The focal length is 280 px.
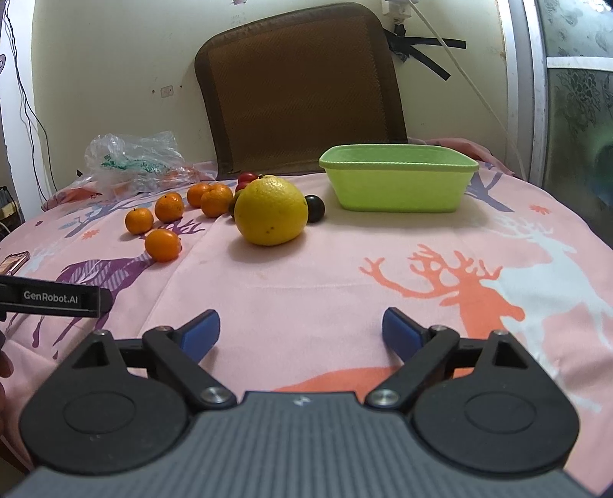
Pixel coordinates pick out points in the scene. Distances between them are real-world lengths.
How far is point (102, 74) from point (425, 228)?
0.810 m

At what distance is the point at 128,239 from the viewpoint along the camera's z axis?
30.3 cm

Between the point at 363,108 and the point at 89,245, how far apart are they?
51.3 cm

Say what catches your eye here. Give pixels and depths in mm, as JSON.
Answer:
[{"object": "large yellow citrus", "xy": [271, 210], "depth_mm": 225}, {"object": "green bin", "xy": [398, 184], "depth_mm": 262}]

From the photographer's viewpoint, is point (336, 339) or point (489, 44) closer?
point (336, 339)

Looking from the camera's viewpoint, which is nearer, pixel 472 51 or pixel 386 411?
pixel 386 411

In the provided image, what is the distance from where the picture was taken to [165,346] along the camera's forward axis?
76 millimetres

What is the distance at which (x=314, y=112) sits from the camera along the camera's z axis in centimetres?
50.8

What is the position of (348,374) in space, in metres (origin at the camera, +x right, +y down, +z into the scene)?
(0.024, 0.063, 0.127)

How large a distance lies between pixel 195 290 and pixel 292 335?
0.086 meters

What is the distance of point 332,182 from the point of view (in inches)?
11.52

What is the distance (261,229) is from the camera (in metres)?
0.231

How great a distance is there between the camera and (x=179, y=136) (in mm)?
583

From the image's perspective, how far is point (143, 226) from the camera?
12.14 inches

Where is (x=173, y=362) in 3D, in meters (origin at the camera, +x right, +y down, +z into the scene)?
(-0.034, 0.032, 0.068)

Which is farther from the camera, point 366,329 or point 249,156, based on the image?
point 249,156

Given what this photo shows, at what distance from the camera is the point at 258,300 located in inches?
7.23

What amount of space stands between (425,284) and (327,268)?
0.071 meters
